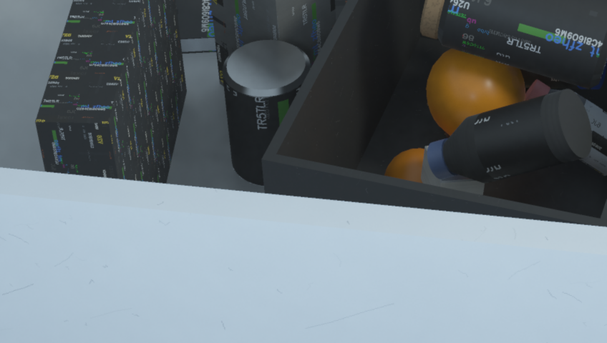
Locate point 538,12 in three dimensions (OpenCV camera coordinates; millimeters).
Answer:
(183, -124, 1423)

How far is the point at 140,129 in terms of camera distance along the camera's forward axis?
147.0cm

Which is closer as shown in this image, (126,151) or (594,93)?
(126,151)

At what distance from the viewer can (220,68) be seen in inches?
65.75

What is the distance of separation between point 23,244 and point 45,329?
0.069 meters

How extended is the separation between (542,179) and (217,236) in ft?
2.141

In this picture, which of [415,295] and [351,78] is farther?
[351,78]

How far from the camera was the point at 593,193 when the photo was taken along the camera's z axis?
5.085 ft

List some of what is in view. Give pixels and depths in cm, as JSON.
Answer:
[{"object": "can", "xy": [259, 99], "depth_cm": 150.8}, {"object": "bottle", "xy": [515, 139], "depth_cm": 136.9}]

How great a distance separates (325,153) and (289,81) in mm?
73

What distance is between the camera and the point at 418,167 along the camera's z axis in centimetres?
149.7

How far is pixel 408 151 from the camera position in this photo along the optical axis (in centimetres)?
151.4

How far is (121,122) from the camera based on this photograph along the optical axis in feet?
4.576

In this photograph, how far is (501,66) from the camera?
1493mm

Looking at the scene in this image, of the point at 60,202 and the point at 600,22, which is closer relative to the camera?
the point at 60,202

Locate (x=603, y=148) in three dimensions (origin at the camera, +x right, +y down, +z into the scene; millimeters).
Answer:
(249, -19, 1523)

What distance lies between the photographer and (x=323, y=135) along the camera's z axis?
1470 mm

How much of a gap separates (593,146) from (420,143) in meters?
0.162
